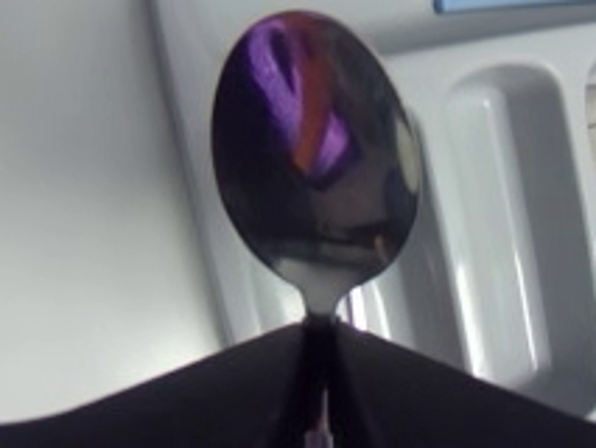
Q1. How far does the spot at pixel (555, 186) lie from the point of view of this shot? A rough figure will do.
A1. I'd say 8 in.

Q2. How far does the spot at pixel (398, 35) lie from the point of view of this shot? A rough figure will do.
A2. I'd say 9 in.

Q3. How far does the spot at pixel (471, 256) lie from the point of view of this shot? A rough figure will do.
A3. I'd say 7 in.

